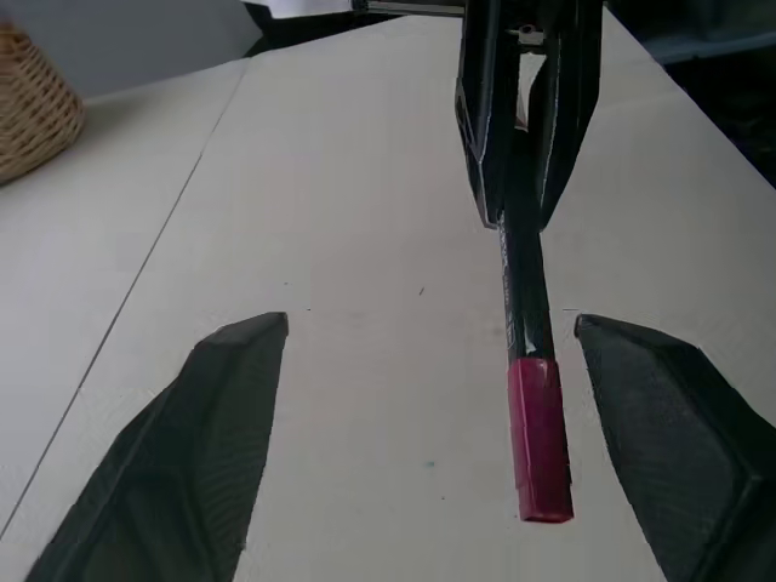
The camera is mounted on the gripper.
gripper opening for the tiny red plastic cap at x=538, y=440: 11 mm.
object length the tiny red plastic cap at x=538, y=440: 33 mm.
